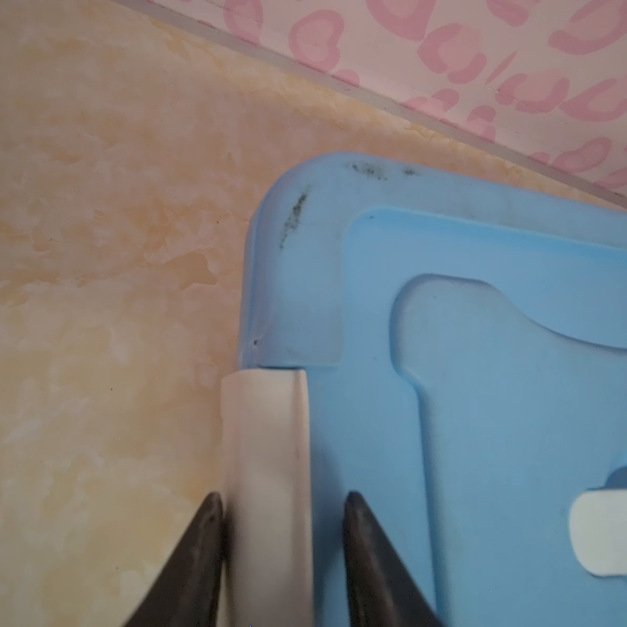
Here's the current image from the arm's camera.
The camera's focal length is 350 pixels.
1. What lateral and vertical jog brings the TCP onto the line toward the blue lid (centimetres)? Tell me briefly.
Adjust 10.0 cm to the right and 1.6 cm up.
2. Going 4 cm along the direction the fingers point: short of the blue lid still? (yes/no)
Yes.
